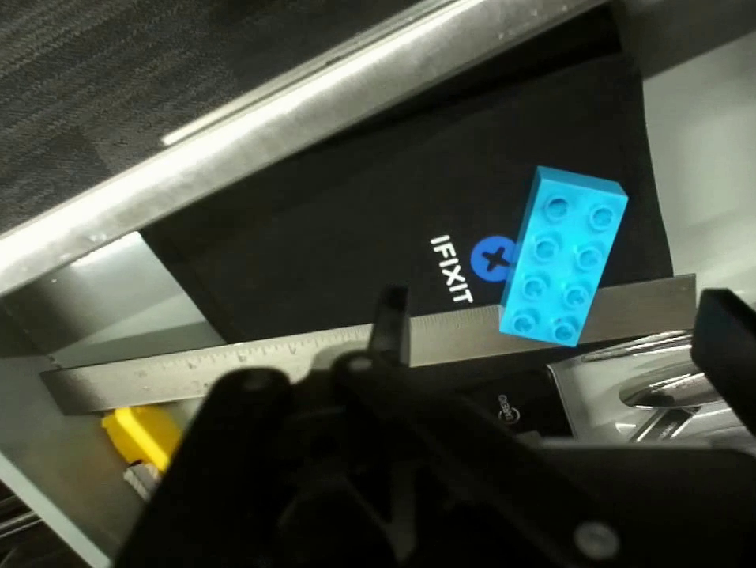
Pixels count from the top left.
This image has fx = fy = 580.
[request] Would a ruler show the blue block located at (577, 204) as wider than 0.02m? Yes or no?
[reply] Yes.
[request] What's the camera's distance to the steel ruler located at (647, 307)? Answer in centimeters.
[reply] The steel ruler located at (647, 307) lies at roughly 24cm from the camera.
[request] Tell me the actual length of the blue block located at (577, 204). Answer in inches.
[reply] At its longest, the blue block located at (577, 204) measures roughly 3in.
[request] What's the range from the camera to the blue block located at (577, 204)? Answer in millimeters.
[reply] From where the picture was taken, the blue block located at (577, 204) is about 219mm away.
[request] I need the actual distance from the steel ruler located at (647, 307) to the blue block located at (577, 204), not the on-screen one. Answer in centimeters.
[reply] The steel ruler located at (647, 307) and the blue block located at (577, 204) are 6cm apart.
